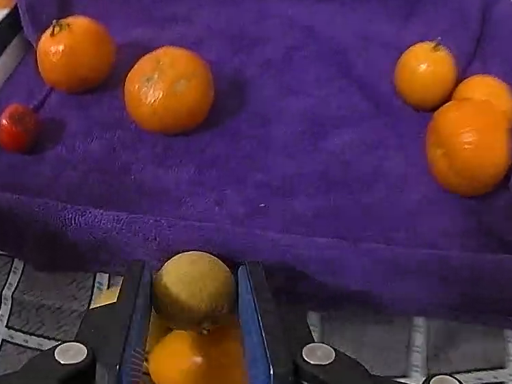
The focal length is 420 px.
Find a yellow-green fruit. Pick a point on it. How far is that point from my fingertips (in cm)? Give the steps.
Where the fingertips would meet: pixel (198, 283), depth ≈ 12.9 cm
Yellow-green fruit: pixel (192, 288), depth ≈ 11.3 cm
Ahead = object depth − fingertip depth = 11.3 − 12.9 = -1.6 cm
Right of the fingertips ≈ -0.2 cm
Down from the fingertips ≈ -0.3 cm
Total distance = √(ahead² + right² + down²) = √((-1.6)² + (-0.2)² + (-0.3)²) = 1.6 cm
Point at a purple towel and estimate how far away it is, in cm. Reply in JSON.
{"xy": [290, 126], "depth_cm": 19.7}
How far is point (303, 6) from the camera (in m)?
0.250
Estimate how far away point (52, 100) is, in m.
0.228
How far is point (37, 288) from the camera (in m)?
0.166
